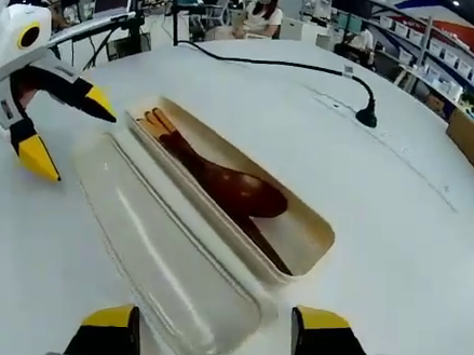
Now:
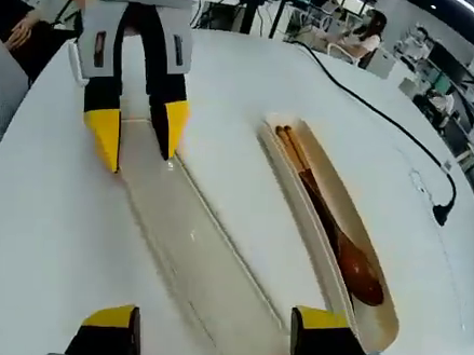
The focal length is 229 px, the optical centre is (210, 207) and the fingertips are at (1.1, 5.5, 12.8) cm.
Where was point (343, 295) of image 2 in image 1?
[234, 229]
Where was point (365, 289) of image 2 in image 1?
[260, 206]
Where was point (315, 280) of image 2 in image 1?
[210, 227]
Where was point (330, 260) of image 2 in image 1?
[209, 202]
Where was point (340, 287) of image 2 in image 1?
[228, 223]
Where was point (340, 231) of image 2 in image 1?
[213, 166]
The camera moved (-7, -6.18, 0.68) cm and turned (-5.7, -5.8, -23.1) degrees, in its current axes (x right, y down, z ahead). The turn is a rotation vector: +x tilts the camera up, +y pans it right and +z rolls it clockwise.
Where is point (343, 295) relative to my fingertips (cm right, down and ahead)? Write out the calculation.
In image 1: (234, 229)
Lens distortion: too large to triangulate
Depth by eye ≈ 13.4 cm
Right of the camera ≈ 9.5 cm
Down from the camera ≈ 6.3 cm
From the fingertips = (right, down, depth) − fingertips = (9.5, 6.3, 13.4) − (1.1, 5.5, 12.8) = (8.4, 0.8, 0.6) cm
Would closing now pinch that exact spot? no
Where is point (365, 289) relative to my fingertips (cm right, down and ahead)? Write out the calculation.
In image 1: (260, 206)
Lens distortion: too large to triangulate
Depth by eye ≈ 13.4 cm
Right of the camera ≈ 11.6 cm
Down from the camera ≈ 6.2 cm
From the fingertips = (right, down, depth) − fingertips = (11.6, 6.2, 13.4) − (1.1, 5.5, 12.8) = (10.5, 0.7, 0.6) cm
Would closing now pinch that exact spot? no
